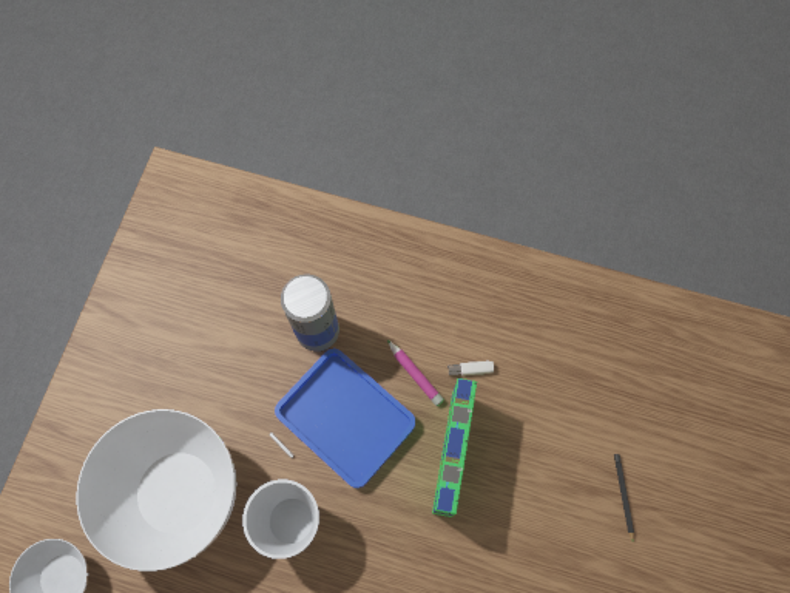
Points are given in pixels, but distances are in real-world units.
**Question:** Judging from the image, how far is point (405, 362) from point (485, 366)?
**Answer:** 9.5 centimeters

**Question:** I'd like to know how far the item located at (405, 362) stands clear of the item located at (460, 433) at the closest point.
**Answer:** 0.8 centimeters

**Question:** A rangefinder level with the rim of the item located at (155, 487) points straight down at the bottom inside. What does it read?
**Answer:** 7.9 centimeters

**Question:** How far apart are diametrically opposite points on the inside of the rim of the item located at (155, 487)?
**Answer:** 15.9 centimeters

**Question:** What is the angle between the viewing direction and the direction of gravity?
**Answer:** 18°

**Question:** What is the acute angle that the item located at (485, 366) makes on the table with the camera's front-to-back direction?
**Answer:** 85°

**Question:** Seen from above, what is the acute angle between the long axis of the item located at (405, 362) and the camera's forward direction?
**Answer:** 39°

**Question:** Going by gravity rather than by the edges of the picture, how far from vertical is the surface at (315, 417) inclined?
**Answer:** 90°

